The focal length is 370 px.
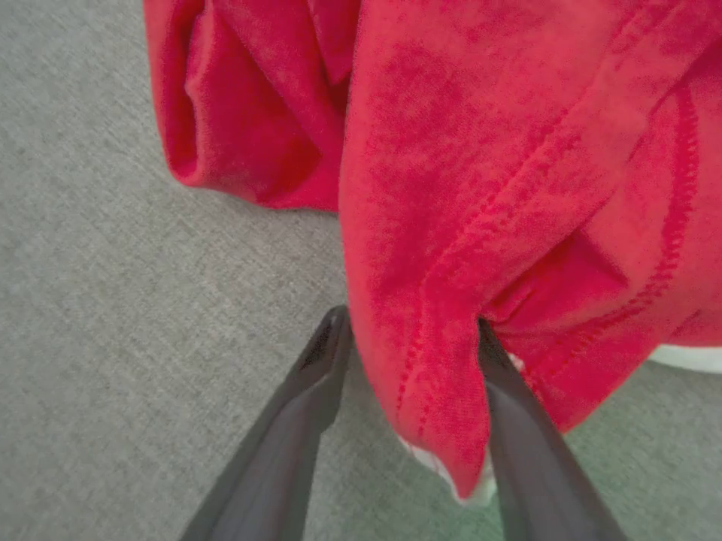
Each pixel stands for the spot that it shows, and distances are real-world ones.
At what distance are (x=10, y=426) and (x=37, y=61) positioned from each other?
121 mm

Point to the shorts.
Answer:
(526, 150)

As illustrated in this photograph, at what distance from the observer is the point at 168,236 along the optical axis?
114 mm

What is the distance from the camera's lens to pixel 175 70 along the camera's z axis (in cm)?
9.4

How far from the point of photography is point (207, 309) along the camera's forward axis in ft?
0.348

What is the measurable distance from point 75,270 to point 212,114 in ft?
0.217

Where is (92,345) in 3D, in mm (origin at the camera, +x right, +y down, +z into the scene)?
(-73, 21, 108)

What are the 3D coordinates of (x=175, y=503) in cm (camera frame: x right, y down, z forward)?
(-4.6, 5.8, 9.3)

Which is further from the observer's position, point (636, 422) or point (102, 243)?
point (102, 243)

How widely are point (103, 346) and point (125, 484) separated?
0.121ft

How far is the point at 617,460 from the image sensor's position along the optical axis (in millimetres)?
85

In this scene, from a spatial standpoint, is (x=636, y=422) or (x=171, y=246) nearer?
(x=636, y=422)

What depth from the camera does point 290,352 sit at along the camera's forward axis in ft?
0.324

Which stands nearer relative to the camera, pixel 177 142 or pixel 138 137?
pixel 177 142

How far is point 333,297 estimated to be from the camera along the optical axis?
10.2 cm

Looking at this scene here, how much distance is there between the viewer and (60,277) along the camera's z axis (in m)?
0.116

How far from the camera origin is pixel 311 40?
87mm

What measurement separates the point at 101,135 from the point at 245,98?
6.5 centimetres
